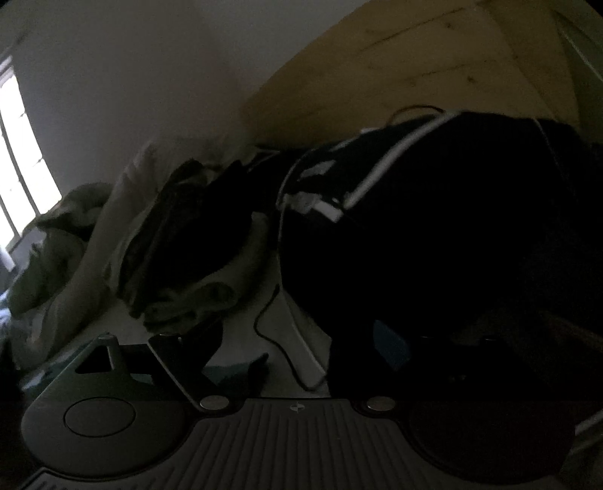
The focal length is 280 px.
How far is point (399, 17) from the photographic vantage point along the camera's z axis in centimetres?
36.4

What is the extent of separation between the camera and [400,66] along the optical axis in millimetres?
441

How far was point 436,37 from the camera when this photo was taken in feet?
1.11

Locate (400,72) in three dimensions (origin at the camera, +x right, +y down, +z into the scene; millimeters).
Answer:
(197, -353, 454)

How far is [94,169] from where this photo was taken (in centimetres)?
114.3

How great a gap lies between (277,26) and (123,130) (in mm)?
928

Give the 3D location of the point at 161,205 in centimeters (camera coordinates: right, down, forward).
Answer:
(-22.7, -7.7, 43.2)

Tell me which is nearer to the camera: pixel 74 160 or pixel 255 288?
pixel 255 288

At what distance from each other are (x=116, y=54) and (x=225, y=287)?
1524 millimetres

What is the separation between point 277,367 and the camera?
0.29 m

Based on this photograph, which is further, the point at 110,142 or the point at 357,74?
the point at 110,142

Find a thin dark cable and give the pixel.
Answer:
(267, 338)

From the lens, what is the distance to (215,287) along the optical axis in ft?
1.38

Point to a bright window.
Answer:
[14, 150]

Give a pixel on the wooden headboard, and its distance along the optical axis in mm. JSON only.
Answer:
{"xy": [414, 75], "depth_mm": 431}

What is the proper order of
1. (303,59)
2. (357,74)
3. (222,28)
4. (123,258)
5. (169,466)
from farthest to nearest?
(222,28) → (303,59) → (357,74) → (123,258) → (169,466)

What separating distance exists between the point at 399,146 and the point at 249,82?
1.19 m

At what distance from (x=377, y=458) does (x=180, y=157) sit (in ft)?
3.27

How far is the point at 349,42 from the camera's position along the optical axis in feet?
1.66

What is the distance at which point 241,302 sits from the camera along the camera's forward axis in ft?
1.47
